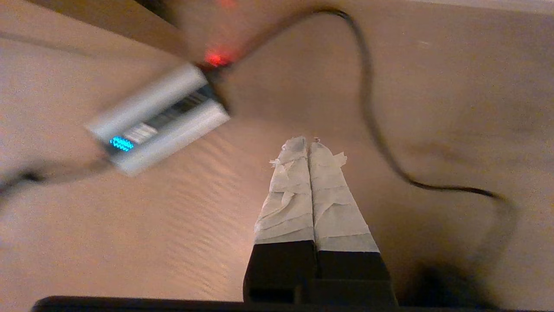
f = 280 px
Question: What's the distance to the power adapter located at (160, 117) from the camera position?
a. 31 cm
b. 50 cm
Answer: b

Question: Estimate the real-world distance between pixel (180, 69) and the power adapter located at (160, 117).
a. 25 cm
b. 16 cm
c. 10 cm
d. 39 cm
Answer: c

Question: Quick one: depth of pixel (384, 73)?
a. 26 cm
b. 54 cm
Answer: b

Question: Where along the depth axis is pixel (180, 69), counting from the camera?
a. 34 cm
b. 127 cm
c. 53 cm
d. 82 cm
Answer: c

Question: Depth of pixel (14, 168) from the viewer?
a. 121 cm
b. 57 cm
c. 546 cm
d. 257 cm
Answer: b

